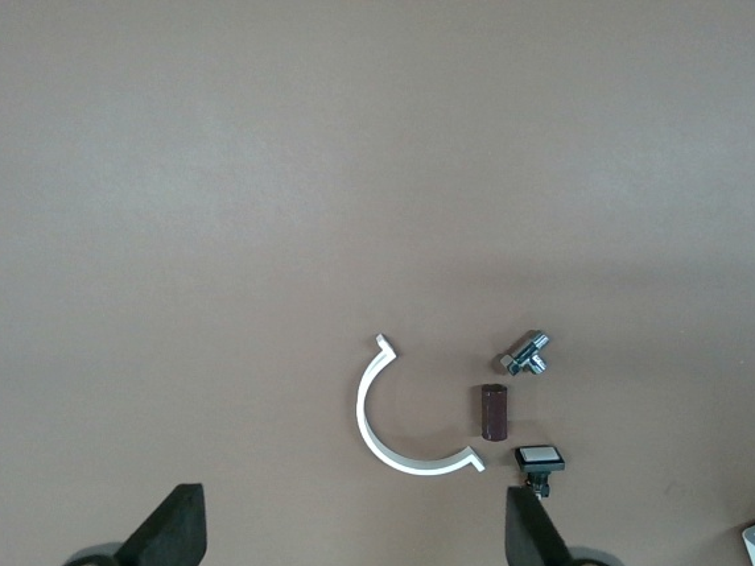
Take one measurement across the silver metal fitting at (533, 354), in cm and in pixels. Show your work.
Actual size: about 5.8 cm
Endpoints: (512, 374), (550, 339)
Apparent size = sqrt((550 - 512)^2 + (374 - 339)^2) = 52 px
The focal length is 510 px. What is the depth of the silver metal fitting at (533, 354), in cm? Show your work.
Distance from the camera = focal length * actual size / apparent size = 510 * 5.8 / 52 = 56.9 cm
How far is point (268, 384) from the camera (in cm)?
59.9
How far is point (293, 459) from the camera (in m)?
0.618
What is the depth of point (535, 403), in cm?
61.1
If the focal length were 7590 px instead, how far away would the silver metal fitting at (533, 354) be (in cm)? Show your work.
Distance from the camera = focal length * actual size / apparent size = 7590 * 5.8 / 52 = 846.6 cm
